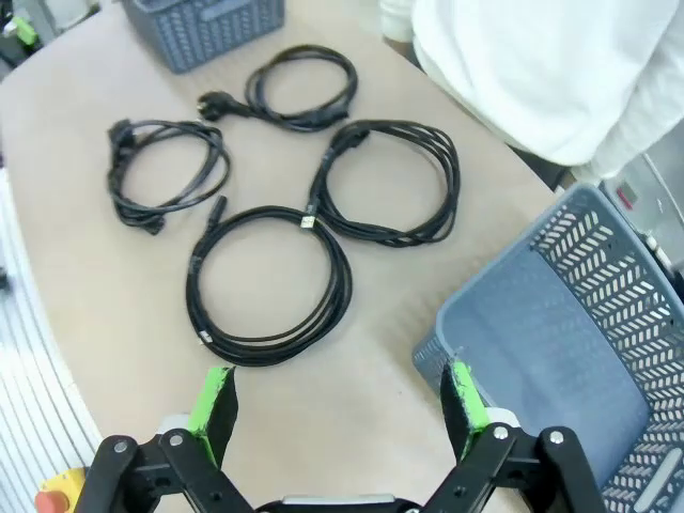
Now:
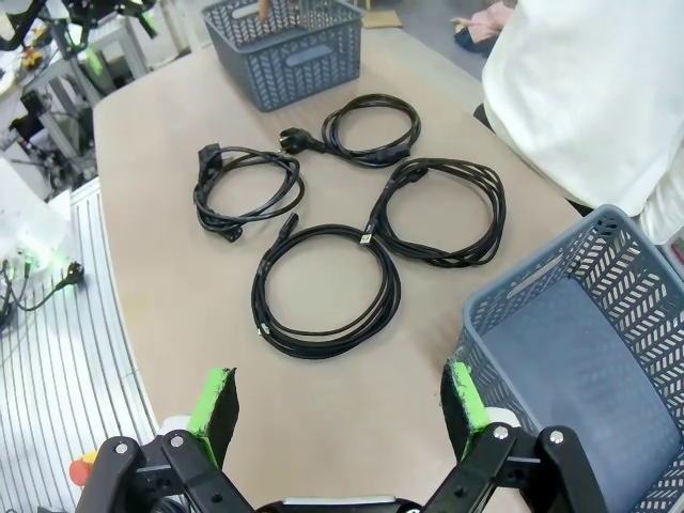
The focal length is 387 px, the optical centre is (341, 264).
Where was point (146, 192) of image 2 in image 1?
[56, 184]
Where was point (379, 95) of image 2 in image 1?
[309, 46]
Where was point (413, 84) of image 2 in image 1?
[347, 32]
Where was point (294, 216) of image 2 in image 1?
[222, 199]
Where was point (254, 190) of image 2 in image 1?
[174, 171]
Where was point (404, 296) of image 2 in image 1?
[356, 284]
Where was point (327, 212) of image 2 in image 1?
[259, 188]
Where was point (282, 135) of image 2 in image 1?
[200, 101]
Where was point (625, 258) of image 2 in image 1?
[597, 236]
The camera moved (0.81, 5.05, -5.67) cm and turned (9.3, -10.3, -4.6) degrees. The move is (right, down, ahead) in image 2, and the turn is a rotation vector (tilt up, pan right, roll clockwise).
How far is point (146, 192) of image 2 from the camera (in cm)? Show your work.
In image 1: (56, 184)
Lens distortion: too large to triangulate
Depth by eye ≈ 54.8 cm
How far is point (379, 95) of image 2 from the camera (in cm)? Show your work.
In image 1: (309, 46)
Lens distortion: too large to triangulate
Depth by eye ≈ 59.6 cm
